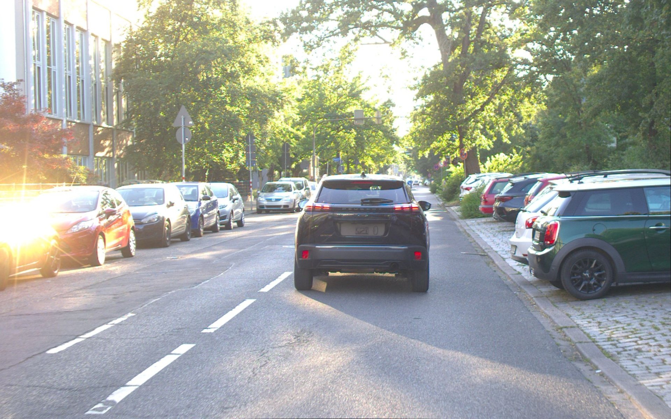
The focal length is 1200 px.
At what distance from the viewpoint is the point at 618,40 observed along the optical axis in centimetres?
3280

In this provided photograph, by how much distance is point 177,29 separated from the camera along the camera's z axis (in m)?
59.2

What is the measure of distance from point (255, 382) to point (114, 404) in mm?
1185

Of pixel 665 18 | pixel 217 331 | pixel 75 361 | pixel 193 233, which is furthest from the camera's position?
pixel 193 233

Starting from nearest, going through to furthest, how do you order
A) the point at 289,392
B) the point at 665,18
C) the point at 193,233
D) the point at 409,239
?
the point at 289,392, the point at 409,239, the point at 665,18, the point at 193,233

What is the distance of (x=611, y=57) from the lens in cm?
3538

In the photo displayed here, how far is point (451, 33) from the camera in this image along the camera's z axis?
205 feet

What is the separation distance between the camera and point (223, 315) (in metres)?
13.0

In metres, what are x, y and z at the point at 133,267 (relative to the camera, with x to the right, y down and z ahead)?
(-3.44, 1.06, 20.65)

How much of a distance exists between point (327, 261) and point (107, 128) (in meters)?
46.5

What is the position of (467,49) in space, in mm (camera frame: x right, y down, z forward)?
(7527, -8742, 67420)

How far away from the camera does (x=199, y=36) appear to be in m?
60.5

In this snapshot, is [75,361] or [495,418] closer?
[495,418]

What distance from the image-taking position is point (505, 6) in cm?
6024

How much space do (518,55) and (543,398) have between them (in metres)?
50.9

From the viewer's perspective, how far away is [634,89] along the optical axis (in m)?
39.2

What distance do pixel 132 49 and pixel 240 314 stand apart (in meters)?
49.3

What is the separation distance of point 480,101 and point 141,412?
52641 millimetres

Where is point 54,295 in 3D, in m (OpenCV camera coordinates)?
(-3.70, 1.18, 15.86)

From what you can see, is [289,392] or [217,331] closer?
[289,392]

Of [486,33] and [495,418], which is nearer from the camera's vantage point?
[495,418]

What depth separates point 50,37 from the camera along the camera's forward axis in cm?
5149

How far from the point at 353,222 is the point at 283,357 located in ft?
16.7
